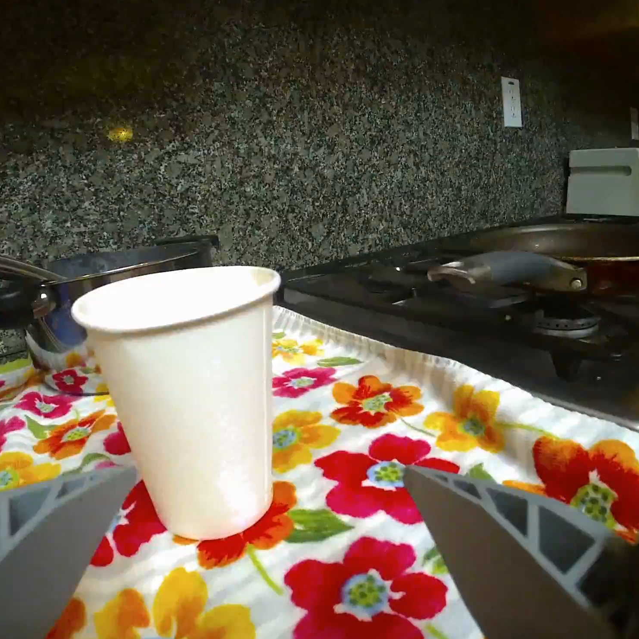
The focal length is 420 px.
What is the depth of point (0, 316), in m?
0.29
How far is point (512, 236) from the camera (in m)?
0.47
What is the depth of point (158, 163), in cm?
57.2
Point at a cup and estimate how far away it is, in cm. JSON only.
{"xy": [178, 340], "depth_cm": 13.6}
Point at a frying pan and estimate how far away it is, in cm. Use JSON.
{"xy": [601, 259], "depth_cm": 29.4}
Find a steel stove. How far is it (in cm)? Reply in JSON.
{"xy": [620, 360], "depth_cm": 23.2}
